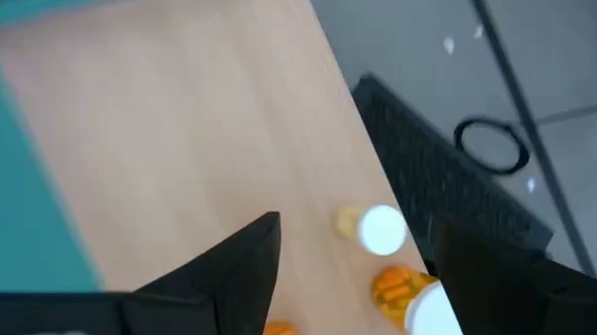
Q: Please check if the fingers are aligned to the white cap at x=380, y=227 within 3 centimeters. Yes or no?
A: no
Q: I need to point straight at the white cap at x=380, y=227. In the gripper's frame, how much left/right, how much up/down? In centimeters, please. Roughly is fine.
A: right 2; down 4
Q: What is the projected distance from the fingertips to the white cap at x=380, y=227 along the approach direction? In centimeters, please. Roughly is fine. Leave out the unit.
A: 6
